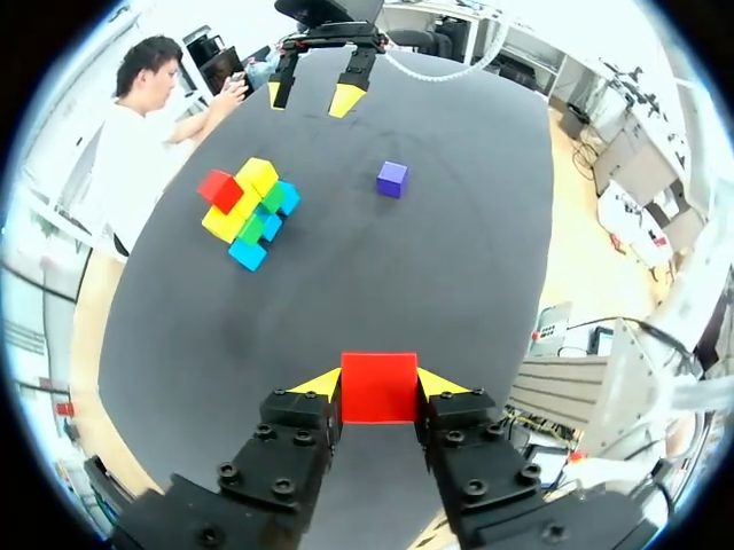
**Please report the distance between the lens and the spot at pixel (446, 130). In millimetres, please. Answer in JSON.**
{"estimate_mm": 329}

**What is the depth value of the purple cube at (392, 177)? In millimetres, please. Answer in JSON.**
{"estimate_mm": 265}

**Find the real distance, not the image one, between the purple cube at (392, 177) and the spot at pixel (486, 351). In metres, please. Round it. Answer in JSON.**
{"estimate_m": 0.22}

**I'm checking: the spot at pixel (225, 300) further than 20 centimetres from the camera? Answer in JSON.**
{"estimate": true}

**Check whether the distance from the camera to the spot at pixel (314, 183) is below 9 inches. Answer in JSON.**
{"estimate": false}

